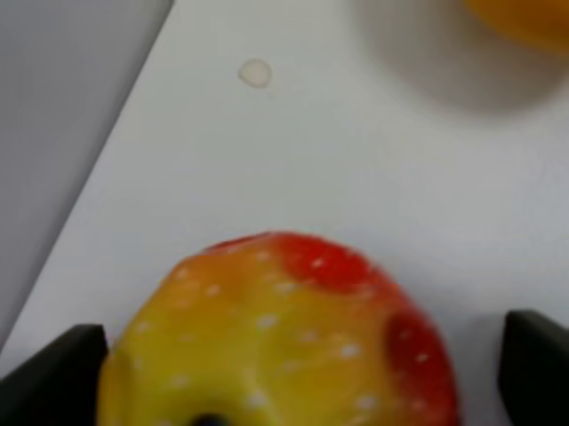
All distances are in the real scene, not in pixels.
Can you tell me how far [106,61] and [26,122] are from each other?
0.03m

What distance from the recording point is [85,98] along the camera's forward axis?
0.15 meters

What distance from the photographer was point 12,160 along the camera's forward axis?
15.8 cm

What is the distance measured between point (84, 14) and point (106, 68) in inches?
0.71

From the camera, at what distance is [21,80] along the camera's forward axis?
0.16 metres

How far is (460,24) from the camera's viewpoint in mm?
126

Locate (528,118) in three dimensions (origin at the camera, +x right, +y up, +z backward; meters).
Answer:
(0.052, 0.021, -0.118)

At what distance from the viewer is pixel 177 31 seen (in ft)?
0.48

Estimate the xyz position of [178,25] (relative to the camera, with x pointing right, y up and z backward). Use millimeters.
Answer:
(-30, 52, -147)

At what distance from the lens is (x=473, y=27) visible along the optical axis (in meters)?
0.12

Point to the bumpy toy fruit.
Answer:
[275,337]

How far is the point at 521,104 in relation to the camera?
4.69 inches

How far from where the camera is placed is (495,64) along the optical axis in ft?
0.40
